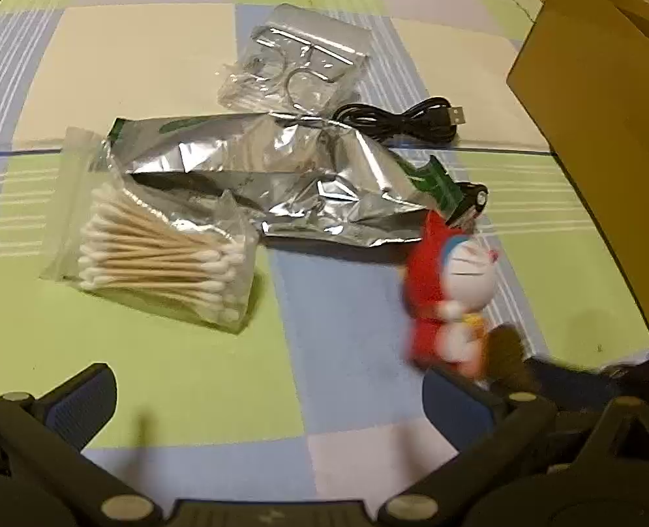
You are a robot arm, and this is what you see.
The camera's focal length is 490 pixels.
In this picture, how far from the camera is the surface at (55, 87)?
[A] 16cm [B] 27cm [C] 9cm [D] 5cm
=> [B]
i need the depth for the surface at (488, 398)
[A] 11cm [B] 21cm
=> [A]
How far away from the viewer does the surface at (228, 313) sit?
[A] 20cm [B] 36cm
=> [A]
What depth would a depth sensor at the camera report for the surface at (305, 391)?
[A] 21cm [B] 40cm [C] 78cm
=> [A]
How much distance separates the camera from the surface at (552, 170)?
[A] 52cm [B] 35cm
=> [B]
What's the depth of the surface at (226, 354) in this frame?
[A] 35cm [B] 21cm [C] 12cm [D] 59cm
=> [B]
